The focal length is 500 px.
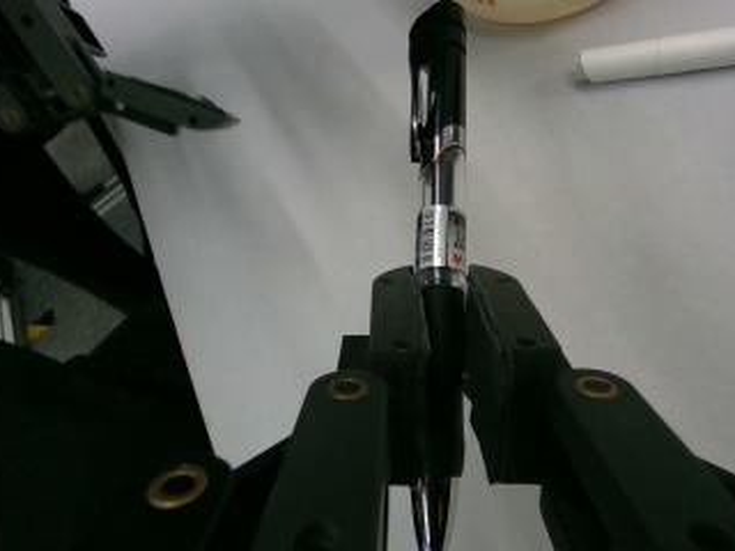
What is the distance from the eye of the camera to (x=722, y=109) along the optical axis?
167 mm

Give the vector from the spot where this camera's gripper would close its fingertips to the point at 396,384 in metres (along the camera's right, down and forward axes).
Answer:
(-0.011, 0.010, -0.037)

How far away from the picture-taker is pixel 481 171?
0.197 metres

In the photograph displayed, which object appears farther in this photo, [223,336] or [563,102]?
[223,336]

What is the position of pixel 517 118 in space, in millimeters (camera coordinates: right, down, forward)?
(62, -64, 199)

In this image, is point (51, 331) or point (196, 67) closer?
point (196, 67)

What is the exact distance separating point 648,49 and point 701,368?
11.4cm

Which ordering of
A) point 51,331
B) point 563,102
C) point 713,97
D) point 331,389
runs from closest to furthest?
point 331,389 < point 713,97 < point 563,102 < point 51,331

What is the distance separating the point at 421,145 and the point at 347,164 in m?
0.125

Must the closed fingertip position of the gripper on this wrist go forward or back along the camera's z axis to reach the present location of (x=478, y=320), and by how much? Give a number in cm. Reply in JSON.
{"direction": "back", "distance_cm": 2.8}

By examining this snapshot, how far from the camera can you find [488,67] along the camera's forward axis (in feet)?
0.706

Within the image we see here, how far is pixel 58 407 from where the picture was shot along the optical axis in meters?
0.252

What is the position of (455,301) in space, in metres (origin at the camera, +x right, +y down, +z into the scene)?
(0.016, 0.005, 0.089)

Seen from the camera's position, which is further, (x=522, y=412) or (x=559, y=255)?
(x=559, y=255)

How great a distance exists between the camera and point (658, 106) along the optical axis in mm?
177

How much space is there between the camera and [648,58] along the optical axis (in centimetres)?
17.4

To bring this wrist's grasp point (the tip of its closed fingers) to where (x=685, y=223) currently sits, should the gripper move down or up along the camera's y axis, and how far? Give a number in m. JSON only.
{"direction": "up", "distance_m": 0.024}

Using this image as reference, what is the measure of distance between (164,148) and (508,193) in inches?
7.82

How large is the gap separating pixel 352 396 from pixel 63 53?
172mm

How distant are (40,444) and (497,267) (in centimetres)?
22.2

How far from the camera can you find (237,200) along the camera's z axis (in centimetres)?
24.7

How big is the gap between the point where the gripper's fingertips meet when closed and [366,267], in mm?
93

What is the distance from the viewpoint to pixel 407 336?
0.077 metres

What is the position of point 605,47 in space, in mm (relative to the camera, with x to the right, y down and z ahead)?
(90, -86, 182)

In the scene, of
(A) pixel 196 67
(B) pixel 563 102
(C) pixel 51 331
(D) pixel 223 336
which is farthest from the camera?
(C) pixel 51 331

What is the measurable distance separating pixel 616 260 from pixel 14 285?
1782 millimetres

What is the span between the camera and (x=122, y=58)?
1.125 feet
